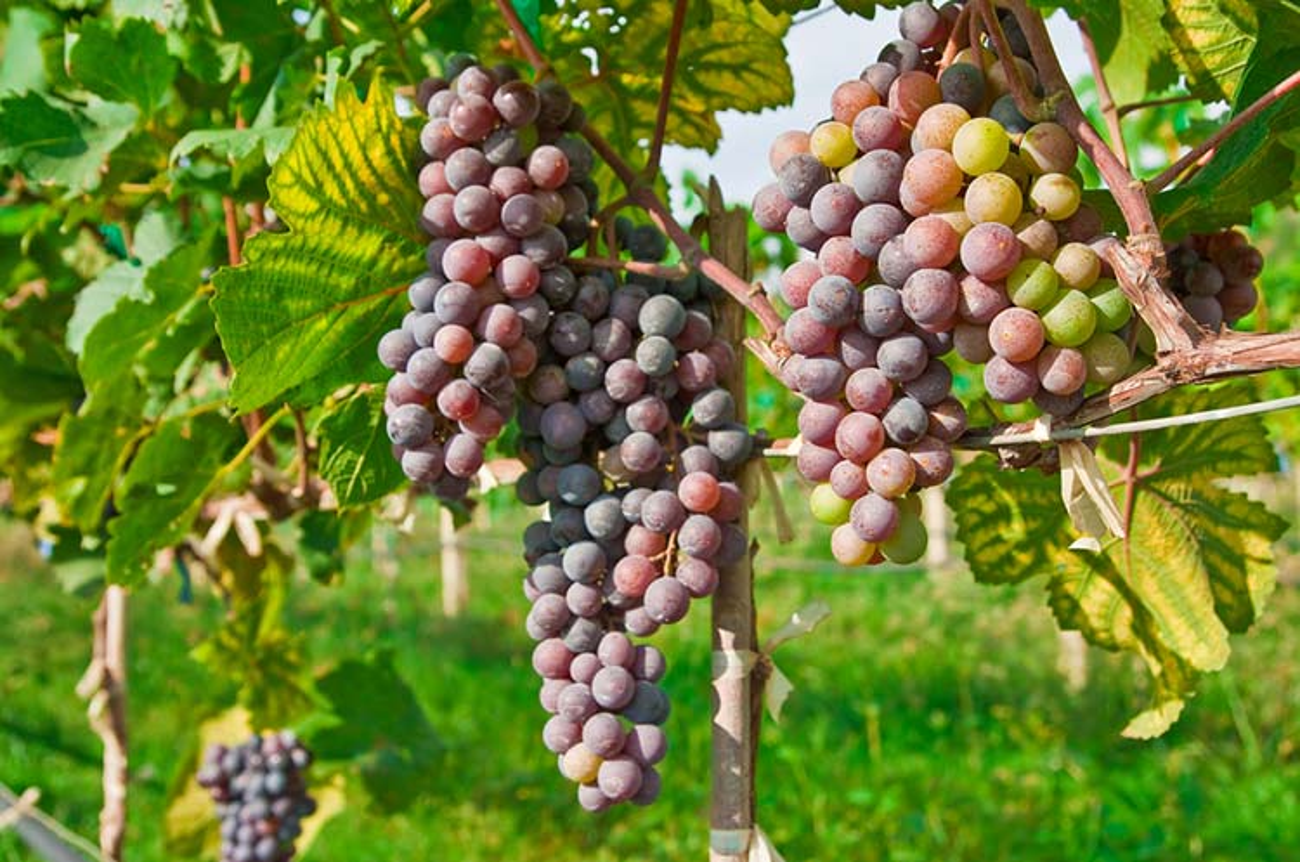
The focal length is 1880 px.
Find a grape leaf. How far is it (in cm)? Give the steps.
Pixel: (1162, 550)
Edge pixels: (961, 540), (1269, 550)
Size in the image = √((1269 − 961)² + (550 − 540)²) = 308 px
Physical size ≈ 11.0 cm
Depth = focal length × physical size ÷ size in the image = 1880 × 11.0 ÷ 308 = 67.1 cm
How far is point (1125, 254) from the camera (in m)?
0.498
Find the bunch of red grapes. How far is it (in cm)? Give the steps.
Pixel: (626, 514)
Edge pixels: (595, 805), (647, 243)
Size in the image = √((647 − 595)² + (805 − 243)²) = 564 px
Physical size ≈ 18.1 cm
Depth = focal length × physical size ÷ size in the image = 1880 × 18.1 ÷ 564 = 60.3 cm
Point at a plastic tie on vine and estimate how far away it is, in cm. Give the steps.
Pixel: (1087, 496)
Edge pixels: (1070, 441), (1099, 550)
Size in the image = √((1099 − 1070)² + (550 − 441)²) = 113 px
Physical size ≈ 3.2 cm
Depth = focal length × physical size ÷ size in the image = 1880 × 3.2 ÷ 113 = 53.2 cm
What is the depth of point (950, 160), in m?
0.517
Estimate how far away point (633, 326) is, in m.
0.609
